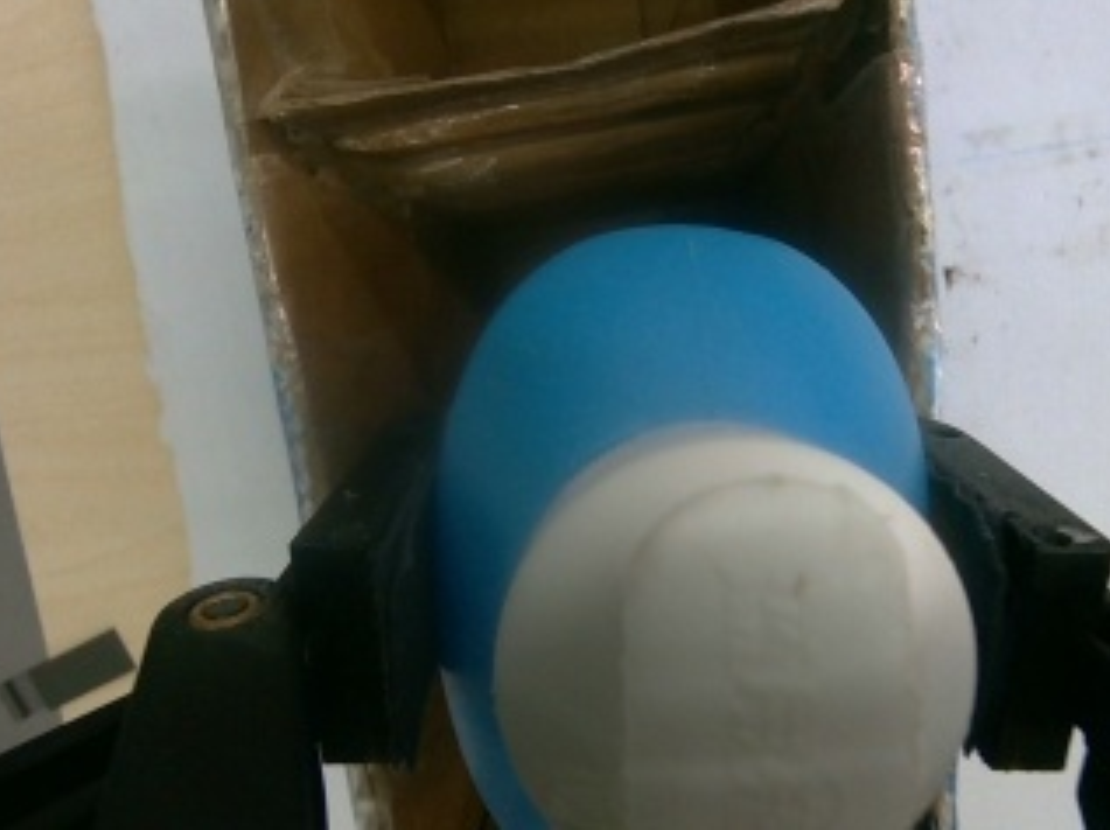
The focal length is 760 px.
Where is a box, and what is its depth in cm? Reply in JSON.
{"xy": [470, 124], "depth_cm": 15.1}
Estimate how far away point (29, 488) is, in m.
0.325
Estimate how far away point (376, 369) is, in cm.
15.6
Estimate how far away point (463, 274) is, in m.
0.228
